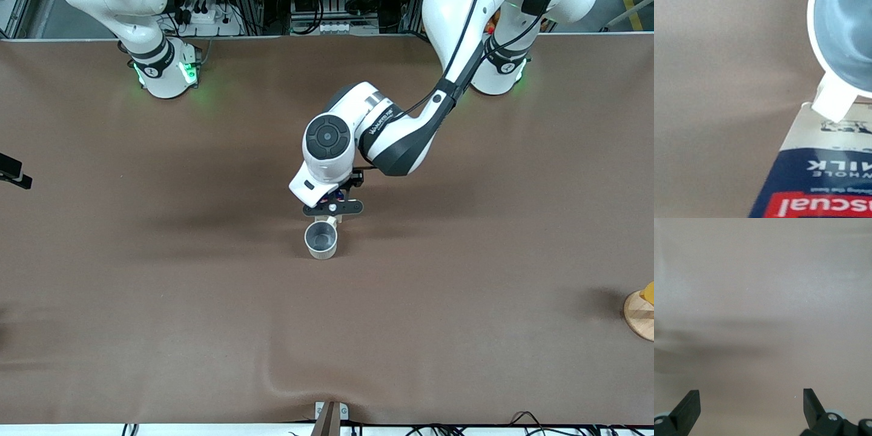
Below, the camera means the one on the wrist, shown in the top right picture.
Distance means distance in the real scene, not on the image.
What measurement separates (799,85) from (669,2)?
4.33 inches

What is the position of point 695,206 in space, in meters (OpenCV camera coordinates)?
(-0.057, 0.085, 0.348)

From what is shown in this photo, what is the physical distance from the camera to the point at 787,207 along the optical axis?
0.14 m

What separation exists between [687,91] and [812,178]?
185 millimetres

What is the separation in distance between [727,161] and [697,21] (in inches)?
4.37

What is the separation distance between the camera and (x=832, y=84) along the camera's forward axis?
21.1 cm

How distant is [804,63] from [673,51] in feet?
0.32

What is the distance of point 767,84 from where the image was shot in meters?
0.31

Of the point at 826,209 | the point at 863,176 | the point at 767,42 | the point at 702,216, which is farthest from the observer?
the point at 702,216

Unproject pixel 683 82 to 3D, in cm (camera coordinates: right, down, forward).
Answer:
(-5.9, -2.0, 32.0)

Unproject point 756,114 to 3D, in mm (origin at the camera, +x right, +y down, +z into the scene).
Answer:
(-5, 5, 315)

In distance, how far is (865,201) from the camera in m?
0.14

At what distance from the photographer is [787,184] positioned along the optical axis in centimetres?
15.4

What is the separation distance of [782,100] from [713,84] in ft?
0.18

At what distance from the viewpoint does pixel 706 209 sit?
34.6 cm

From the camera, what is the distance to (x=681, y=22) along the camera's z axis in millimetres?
308

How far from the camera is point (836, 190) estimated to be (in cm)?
14.6

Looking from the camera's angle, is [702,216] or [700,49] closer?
[700,49]

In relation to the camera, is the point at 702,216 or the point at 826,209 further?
the point at 702,216

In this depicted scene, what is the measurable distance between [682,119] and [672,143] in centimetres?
2.3

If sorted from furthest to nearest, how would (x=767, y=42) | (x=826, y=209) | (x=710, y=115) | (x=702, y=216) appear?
(x=702, y=216), (x=710, y=115), (x=767, y=42), (x=826, y=209)

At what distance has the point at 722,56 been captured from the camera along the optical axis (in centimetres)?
30.8

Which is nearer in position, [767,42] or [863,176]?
[863,176]
